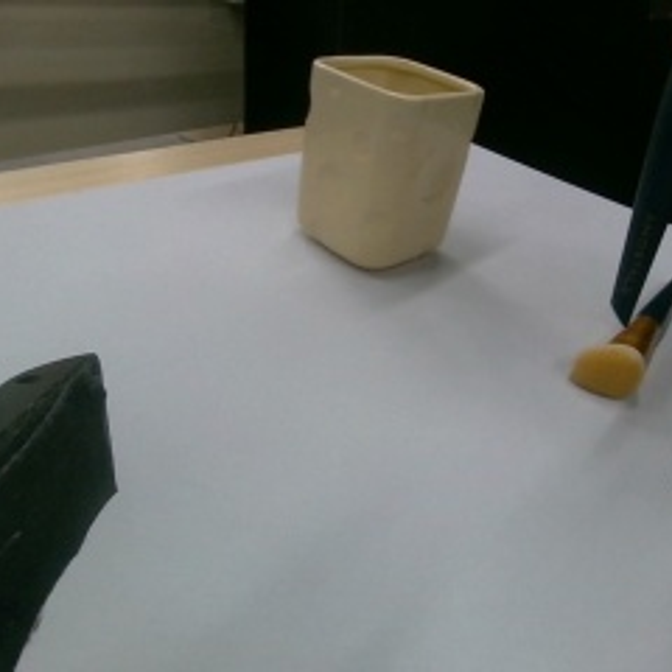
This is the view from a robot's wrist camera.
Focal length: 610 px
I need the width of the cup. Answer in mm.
94 mm
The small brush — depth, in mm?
306 mm
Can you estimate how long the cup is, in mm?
136 mm
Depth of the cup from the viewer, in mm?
317 mm
